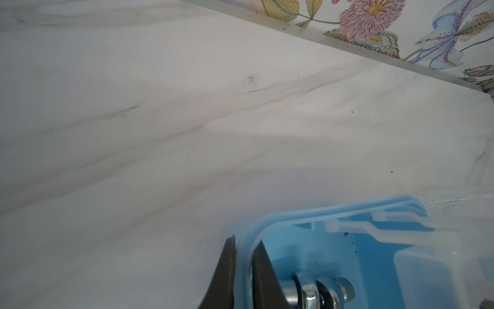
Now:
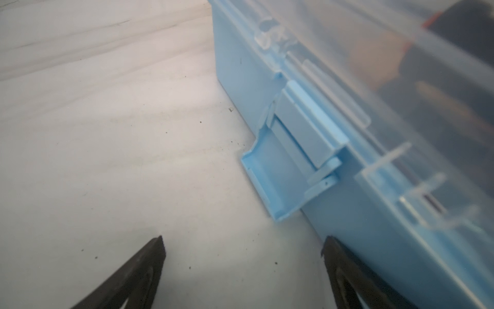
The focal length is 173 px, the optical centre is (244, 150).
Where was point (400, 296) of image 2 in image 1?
moved
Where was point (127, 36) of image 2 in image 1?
[135, 144]
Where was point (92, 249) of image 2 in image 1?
out of view
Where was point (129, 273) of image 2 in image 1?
on the gripper
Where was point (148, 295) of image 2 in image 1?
on the gripper
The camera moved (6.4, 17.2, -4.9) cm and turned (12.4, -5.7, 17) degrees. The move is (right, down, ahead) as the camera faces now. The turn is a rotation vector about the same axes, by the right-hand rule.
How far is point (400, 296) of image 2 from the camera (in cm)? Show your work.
Match in image 1: it moved, so can't triangulate
Estimated depth: about 5.8 cm
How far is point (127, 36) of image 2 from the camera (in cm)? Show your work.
Match in image 1: (135, 144)
Lens distortion: small, but non-square pixels can throw off triangulation
Estimated depth: about 19.6 cm
